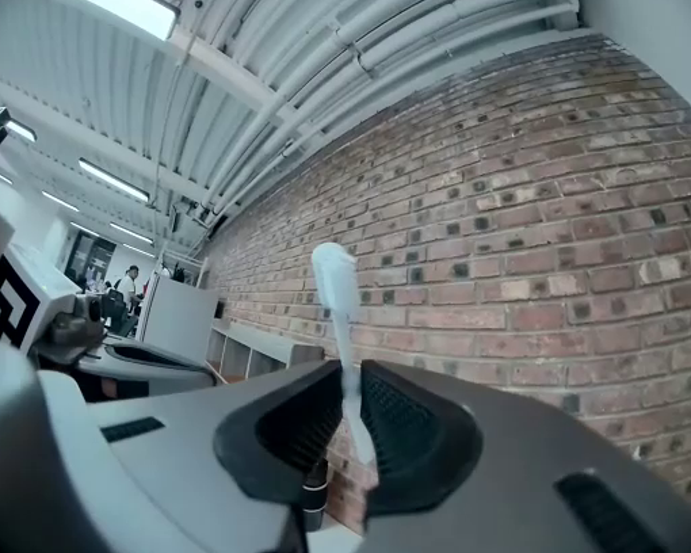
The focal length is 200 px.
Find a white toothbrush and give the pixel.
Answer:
(336, 286)

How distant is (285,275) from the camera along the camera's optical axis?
40.28 inches

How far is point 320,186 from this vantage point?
1080 millimetres

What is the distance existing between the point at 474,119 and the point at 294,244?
0.97 m

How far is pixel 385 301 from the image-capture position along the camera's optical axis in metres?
0.59

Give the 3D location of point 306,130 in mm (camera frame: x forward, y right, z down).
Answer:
(1123, -252, -924)

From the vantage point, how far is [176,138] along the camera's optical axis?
156.5 centimetres

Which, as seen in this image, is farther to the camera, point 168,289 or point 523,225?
point 168,289

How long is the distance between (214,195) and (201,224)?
40.54 inches

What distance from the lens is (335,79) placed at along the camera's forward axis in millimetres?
775

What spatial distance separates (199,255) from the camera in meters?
3.50

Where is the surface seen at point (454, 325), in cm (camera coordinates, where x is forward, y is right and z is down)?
(44.0, 25.2, 11.8)

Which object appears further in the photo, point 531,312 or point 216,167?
point 216,167

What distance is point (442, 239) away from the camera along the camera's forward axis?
522 millimetres

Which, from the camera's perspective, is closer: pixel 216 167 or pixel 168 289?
pixel 168 289

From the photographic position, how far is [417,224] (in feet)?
1.93

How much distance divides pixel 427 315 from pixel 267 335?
698 mm

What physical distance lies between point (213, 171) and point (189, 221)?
1271mm
